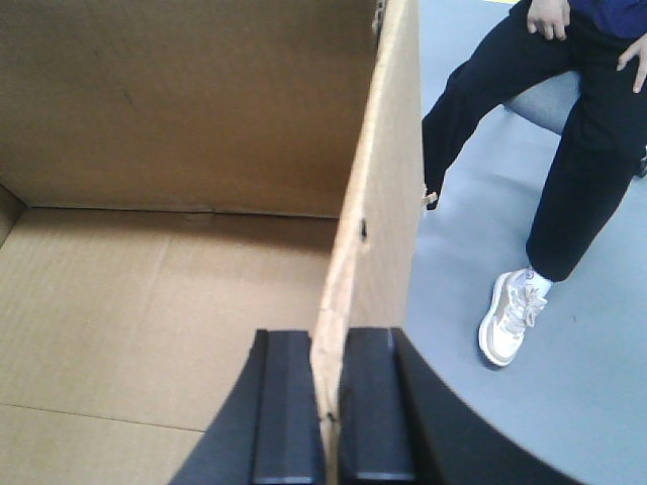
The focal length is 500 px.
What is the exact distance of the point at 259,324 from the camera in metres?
0.33

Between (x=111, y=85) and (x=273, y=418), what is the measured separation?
0.24 m

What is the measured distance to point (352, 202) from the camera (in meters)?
0.12

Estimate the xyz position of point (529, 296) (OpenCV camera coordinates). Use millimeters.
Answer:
(498, 174, 1213)

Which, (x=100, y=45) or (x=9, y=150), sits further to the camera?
(x=9, y=150)

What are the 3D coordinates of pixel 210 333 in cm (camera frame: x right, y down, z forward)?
(-7.3, 7.2, 32.8)

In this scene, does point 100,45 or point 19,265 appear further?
point 19,265

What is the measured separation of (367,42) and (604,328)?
1.31m

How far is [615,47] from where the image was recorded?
94.2 centimetres

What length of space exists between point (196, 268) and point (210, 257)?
0.040 ft

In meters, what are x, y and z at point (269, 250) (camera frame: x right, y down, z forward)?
(-0.037, 0.018, 0.348)

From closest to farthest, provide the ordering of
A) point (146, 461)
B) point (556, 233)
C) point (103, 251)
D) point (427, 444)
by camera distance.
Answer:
1. point (427, 444)
2. point (146, 461)
3. point (103, 251)
4. point (556, 233)

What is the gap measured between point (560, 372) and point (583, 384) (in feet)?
0.18

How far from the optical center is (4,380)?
12.55 inches

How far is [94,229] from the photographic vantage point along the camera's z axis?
0.37 meters

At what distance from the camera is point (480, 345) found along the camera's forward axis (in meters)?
1.22

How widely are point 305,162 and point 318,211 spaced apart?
0.05m

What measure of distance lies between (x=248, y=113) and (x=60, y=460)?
23.3 cm

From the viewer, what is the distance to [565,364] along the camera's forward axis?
1219 mm

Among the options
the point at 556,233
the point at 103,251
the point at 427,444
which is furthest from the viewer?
the point at 556,233

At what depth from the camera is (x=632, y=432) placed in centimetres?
112.6

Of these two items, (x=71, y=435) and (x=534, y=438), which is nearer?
(x=71, y=435)

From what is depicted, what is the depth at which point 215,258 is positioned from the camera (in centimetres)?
34.8
